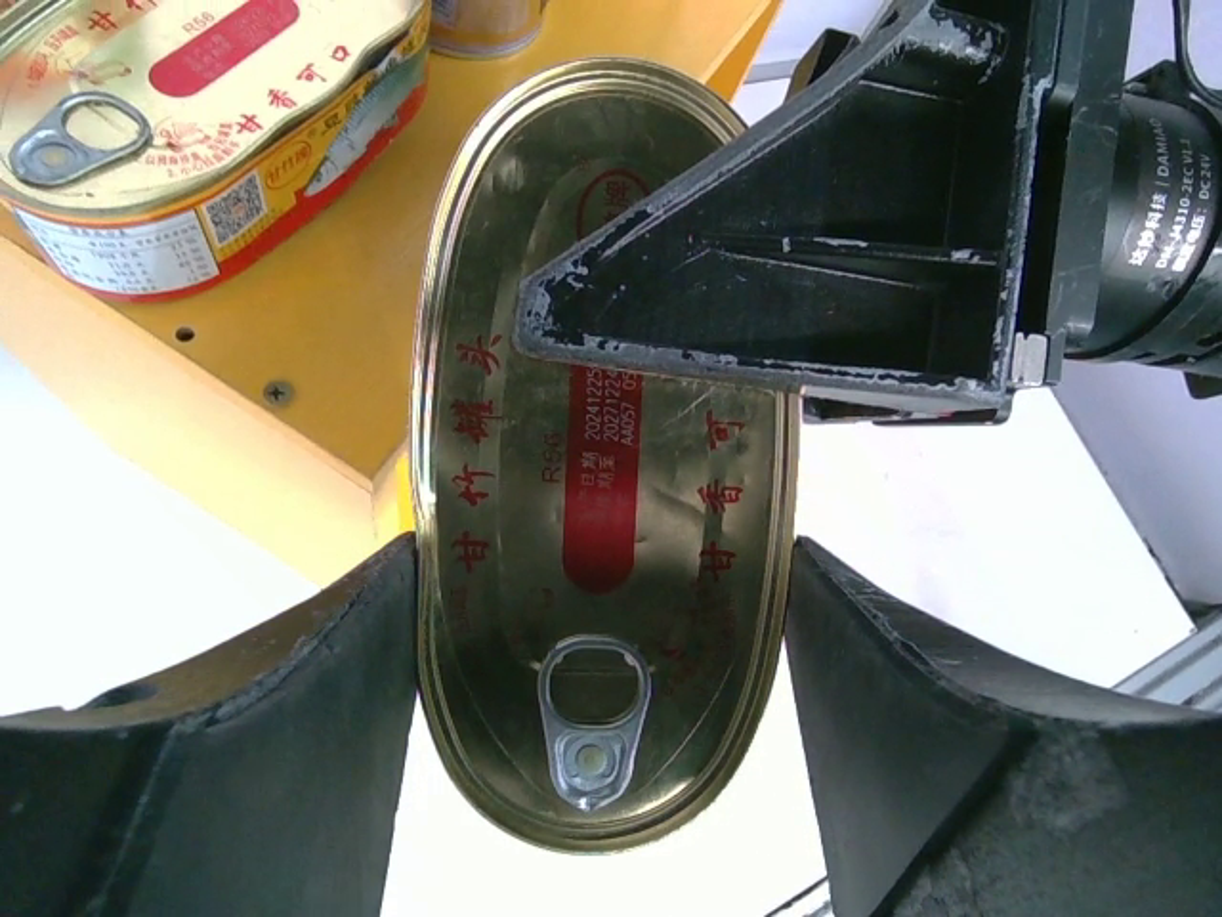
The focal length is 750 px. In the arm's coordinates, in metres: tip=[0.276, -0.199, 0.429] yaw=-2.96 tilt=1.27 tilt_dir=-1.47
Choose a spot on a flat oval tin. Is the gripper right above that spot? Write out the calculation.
Flat oval tin: pixel (602, 575)
Where the gripper would land: (605, 552)
Gap right in the picture ≈ -0.002 m
Gap up in the picture ≈ -0.007 m
Picture right, in the arm's axes = (cos(yaw), sin(yaw)) = (cos(-2.96), sin(-2.96)) = (-0.984, -0.181)
Picture up, in the arm's axes = (-sin(yaw), cos(yaw)) = (0.181, -0.984)
Move = gap right * picture right + gap up * picture up = -0.002 * (-0.984, -0.181) + (-0.007) * (0.181, -0.984) = (0.001, 0.007) m
New position = tip + move = (0.276, -0.199) + (0.001, 0.007) = (0.277, -0.192) m
Length of the move = sqrt(0.001^2 + 0.007^2) = 0.007 m
Lined up (within 0.02 m)? 0.007 < 0.02, so yes
